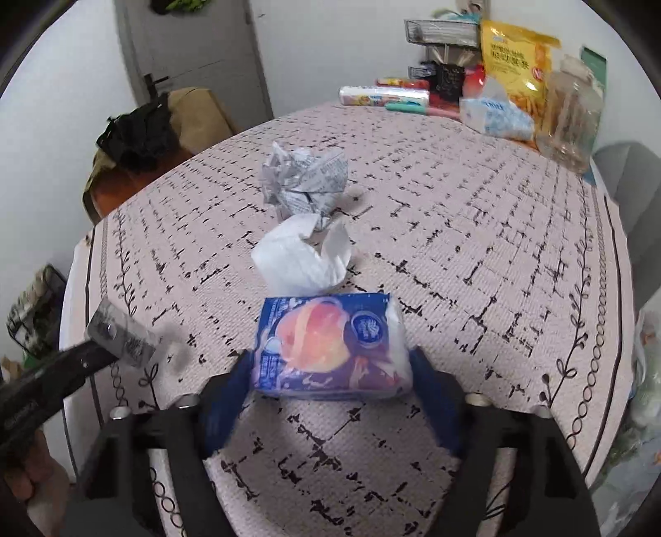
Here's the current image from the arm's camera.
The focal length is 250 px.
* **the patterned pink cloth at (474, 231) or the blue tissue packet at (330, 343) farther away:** the patterned pink cloth
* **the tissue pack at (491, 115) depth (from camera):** 30 cm
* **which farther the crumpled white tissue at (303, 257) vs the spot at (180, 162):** the spot at (180, 162)
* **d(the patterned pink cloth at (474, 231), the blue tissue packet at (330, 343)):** 15 cm
